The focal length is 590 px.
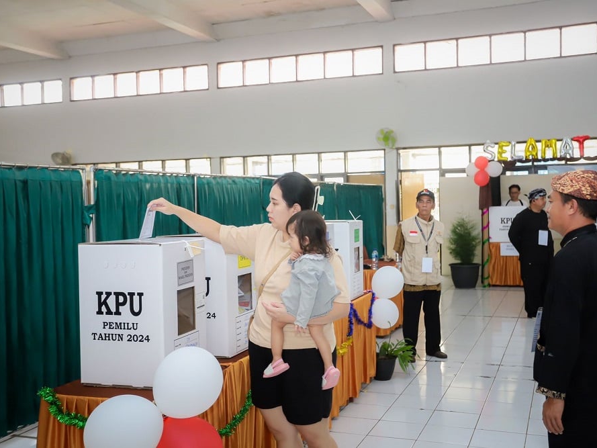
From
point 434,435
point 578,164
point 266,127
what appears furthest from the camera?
point 266,127

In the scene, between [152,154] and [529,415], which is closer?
[529,415]

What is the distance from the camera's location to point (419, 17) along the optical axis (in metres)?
11.7

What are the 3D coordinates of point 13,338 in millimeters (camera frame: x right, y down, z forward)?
(-1811, 729, 3799)

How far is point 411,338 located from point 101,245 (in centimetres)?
395

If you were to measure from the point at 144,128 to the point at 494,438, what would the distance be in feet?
39.1

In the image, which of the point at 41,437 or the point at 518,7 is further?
the point at 518,7

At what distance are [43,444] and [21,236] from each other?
1.93m

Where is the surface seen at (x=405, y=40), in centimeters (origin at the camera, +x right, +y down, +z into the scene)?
(214, -367, 1182)

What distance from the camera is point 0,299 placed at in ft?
12.2

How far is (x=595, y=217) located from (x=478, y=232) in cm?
953

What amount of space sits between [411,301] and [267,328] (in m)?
3.45

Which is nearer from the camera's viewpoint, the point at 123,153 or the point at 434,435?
the point at 434,435

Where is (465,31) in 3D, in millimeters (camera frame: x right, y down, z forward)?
(3206, -3710, 11333)

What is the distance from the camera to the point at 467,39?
1138 cm

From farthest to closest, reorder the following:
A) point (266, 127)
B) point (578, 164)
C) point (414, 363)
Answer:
point (266, 127) > point (578, 164) > point (414, 363)

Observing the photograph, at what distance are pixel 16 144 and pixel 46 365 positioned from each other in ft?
42.2

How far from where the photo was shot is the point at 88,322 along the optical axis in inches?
96.2

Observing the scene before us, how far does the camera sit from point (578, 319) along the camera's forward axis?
1.99 metres

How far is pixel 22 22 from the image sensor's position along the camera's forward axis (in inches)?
498

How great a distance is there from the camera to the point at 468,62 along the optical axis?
11.4m

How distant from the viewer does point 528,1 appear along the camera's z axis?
1086cm

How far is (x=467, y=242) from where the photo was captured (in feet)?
35.9
